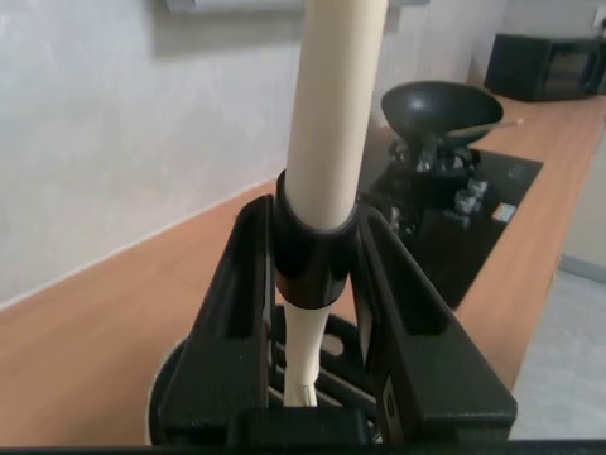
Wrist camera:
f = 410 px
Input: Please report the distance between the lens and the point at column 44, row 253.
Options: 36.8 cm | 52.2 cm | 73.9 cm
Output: 52.2 cm
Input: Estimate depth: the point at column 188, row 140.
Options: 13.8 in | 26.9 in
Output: 26.9 in
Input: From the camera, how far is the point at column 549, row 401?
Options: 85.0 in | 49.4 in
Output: 49.4 in
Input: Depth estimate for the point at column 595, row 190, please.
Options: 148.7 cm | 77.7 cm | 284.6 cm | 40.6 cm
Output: 148.7 cm
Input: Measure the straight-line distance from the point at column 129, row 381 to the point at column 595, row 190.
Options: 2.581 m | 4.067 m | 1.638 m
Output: 1.638 m
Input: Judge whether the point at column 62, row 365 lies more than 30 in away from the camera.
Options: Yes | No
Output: No
